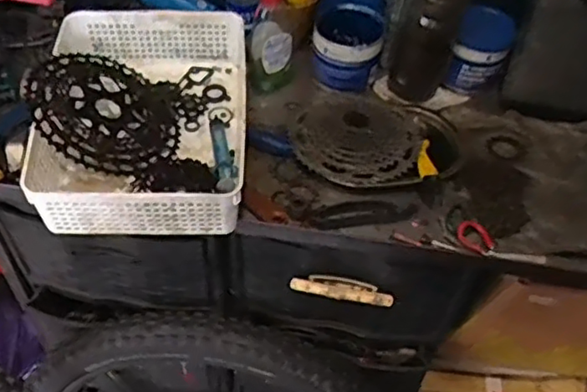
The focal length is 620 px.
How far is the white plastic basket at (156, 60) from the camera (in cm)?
81.4
